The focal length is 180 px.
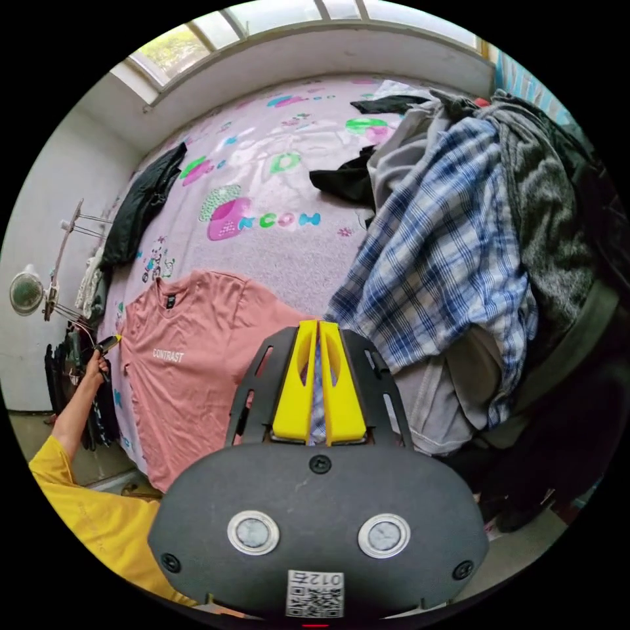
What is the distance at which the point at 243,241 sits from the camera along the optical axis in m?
0.342

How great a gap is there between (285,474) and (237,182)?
564 mm

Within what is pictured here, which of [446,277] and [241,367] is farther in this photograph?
[241,367]

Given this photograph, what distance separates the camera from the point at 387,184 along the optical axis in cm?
19.0

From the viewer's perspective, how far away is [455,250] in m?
0.136

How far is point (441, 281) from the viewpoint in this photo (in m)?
0.148

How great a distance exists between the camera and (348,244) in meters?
0.297

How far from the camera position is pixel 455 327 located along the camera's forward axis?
14.2cm

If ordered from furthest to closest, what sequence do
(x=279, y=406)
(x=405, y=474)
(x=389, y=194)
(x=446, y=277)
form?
1. (x=389, y=194)
2. (x=446, y=277)
3. (x=279, y=406)
4. (x=405, y=474)

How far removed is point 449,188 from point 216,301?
0.393 m

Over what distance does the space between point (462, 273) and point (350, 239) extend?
205 mm

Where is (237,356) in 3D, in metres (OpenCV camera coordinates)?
(-0.140, 0.062, 0.305)

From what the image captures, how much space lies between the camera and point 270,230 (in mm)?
333

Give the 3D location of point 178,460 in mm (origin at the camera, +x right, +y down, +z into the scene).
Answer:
(-357, 358, 308)

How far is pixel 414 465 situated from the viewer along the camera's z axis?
0.133 ft

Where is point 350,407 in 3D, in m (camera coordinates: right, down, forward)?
(0.013, 0.033, 0.066)

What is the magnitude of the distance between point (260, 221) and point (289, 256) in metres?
0.116

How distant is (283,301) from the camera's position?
30.7 cm

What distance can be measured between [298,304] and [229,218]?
0.919 feet

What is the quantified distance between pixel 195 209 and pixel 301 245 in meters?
0.374

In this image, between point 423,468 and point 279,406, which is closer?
point 423,468

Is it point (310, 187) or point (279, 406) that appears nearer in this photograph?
point (279, 406)

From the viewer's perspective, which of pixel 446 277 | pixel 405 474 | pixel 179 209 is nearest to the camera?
pixel 405 474
